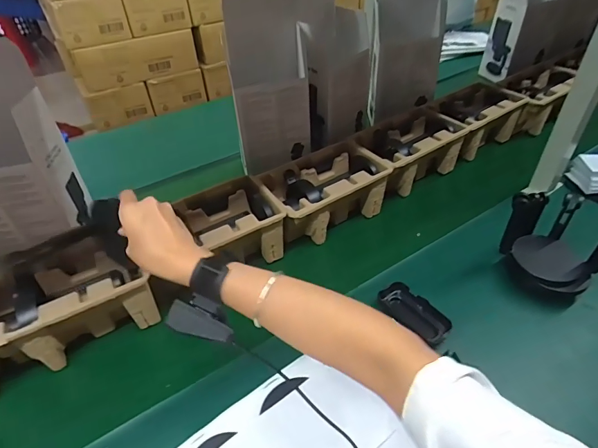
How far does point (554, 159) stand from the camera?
74.8 centimetres

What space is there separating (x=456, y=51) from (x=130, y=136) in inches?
46.01

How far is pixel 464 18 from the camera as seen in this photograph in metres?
1.60

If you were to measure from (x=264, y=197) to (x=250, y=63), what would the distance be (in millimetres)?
456

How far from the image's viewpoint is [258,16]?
2.959 ft

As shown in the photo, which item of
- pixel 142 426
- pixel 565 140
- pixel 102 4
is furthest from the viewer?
pixel 102 4

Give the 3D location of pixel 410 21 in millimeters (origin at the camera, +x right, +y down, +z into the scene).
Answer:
(304, -556, 1051)

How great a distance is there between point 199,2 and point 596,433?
1.88 m

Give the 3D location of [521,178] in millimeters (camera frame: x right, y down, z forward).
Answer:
(571, -116, 987)

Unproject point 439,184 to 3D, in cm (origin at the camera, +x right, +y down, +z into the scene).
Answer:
(31.9, -8.9, 87.3)

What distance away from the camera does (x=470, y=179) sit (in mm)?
1007

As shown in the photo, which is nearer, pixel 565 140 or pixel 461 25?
pixel 565 140

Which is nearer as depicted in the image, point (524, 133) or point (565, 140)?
point (565, 140)

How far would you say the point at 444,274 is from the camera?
64.4 cm

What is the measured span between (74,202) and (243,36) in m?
0.56

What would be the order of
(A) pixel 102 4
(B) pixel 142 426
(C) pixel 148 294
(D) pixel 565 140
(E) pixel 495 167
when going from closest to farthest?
1. (B) pixel 142 426
2. (C) pixel 148 294
3. (D) pixel 565 140
4. (E) pixel 495 167
5. (A) pixel 102 4

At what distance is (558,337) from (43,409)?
0.75 meters

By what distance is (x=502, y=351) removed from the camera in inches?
22.74

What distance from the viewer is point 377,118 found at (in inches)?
39.42

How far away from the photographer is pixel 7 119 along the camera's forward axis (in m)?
0.52

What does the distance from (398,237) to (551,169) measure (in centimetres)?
33.6

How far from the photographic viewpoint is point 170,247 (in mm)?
409
